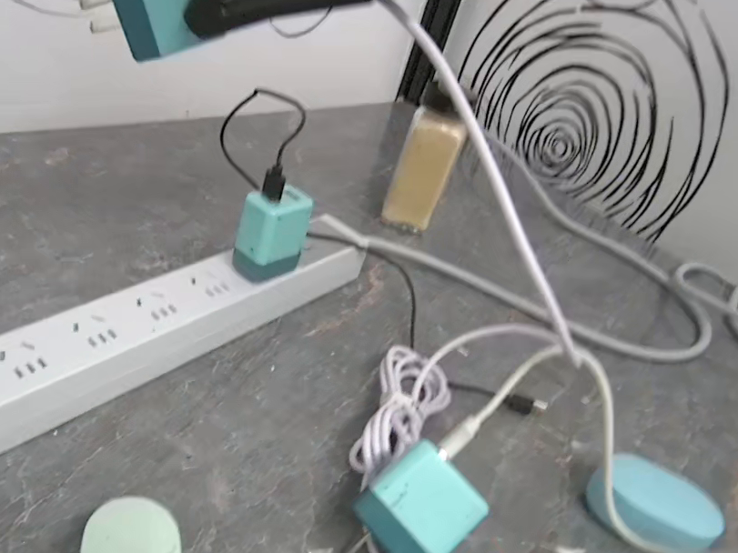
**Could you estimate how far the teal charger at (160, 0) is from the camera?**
approximately 0.268 metres

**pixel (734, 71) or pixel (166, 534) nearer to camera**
pixel (166, 534)

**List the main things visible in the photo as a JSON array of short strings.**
["white power strip", "teal charger plugged into the power strip", "teal cube with a white cable", "bundled pale cable", "black cable", "thick grey cord", "clear container with tan contents and a dark lid", "blue oval object", "pale green rounded object", "teal and black object at the top edge"]

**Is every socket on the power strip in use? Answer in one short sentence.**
No, several of its sockets are empty.

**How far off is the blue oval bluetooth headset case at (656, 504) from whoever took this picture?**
approximately 0.343 metres

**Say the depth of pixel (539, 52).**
approximately 0.815 metres

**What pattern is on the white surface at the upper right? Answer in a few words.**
Black, uneven concentric rings

